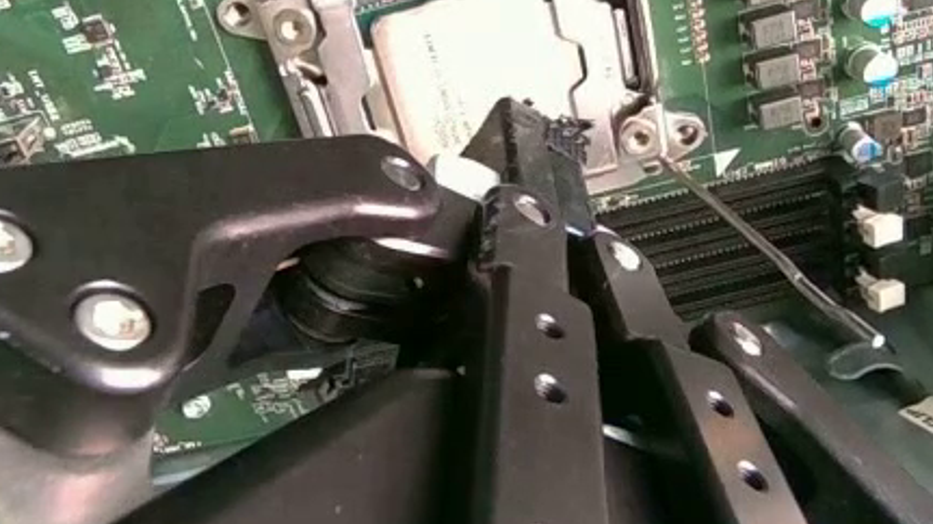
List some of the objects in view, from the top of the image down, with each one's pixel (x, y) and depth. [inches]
- cylindrical capacitor: [871, 66]; 7.7 in
- cylindrical capacitor: [858, 146]; 8.1 in

